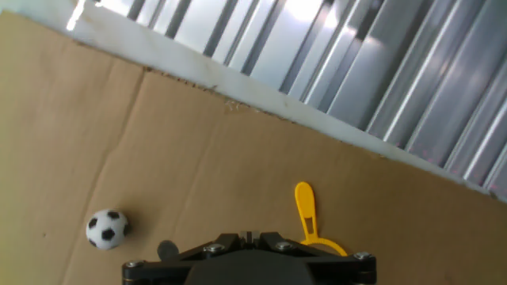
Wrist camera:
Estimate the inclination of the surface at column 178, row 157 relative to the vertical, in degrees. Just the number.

90

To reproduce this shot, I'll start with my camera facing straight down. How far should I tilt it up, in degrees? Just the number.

3

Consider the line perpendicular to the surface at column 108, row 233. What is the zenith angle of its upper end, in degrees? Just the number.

27

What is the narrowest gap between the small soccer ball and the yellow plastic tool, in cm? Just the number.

15.3

